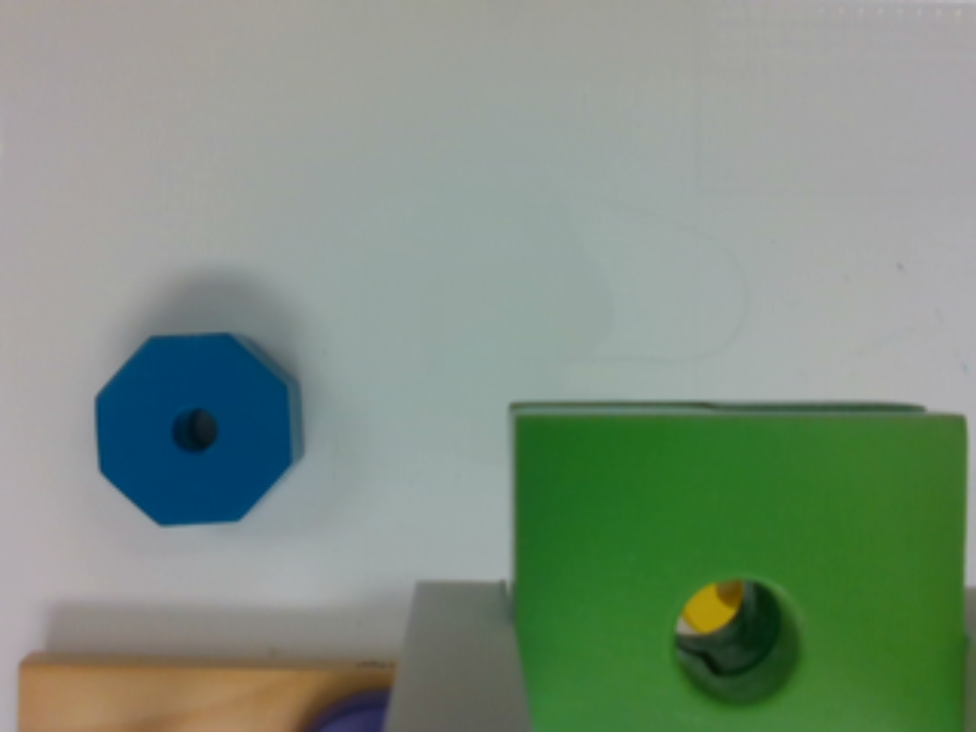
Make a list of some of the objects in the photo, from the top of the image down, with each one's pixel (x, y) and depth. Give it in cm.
- blue octagonal block: [193, 428]; 36.5 cm
- wooden board: [56, 693]; 35.6 cm

